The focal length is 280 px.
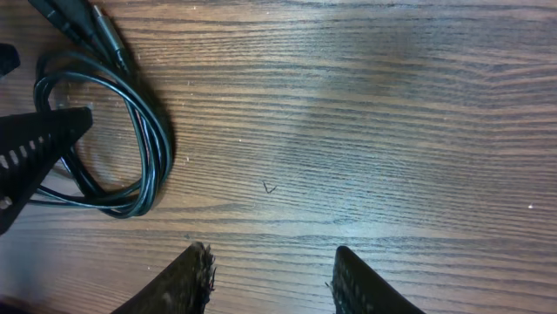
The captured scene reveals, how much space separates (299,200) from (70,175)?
0.191m

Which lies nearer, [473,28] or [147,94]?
[473,28]

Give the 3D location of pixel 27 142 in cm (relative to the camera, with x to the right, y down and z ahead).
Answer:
(-12.5, -0.7, 14.1)

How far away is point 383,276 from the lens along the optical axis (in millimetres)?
184

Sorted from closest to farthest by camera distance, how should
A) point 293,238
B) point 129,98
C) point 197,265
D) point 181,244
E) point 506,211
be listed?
point 197,265 < point 506,211 < point 129,98 < point 293,238 < point 181,244

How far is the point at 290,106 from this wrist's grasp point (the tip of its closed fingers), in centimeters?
8.9

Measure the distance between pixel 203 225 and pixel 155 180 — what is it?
49 mm

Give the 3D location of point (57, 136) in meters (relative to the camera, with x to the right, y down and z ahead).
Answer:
(-0.130, -0.011, 0.166)

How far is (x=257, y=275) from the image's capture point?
0.216m

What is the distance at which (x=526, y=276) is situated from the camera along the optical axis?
157 millimetres

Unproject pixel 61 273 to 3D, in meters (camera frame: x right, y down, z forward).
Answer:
(-0.228, 0.125, 0.296)

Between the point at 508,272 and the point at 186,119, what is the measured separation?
210 mm

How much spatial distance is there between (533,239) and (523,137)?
5.9 cm

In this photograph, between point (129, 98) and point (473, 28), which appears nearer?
point (473, 28)

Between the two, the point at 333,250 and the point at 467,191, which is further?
the point at 333,250

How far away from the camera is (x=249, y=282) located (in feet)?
0.727

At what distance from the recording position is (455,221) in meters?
0.157

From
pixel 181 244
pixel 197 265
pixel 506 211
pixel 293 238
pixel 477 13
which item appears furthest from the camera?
pixel 181 244

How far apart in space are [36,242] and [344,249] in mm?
338

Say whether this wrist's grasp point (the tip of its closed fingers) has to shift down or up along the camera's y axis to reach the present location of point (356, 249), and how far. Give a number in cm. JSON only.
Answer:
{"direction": "down", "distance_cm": 2.6}

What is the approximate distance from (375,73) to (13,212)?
0.203 m

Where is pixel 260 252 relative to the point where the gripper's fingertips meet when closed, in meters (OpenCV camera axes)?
(-0.011, 0.036, 0.111)

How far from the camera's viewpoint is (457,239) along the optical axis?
0.160 m

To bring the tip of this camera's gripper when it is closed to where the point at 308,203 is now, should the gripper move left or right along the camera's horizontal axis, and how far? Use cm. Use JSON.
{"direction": "right", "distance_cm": 2.1}

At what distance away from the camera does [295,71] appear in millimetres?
149

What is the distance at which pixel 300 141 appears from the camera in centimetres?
16.4

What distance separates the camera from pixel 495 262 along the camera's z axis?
16.0 centimetres
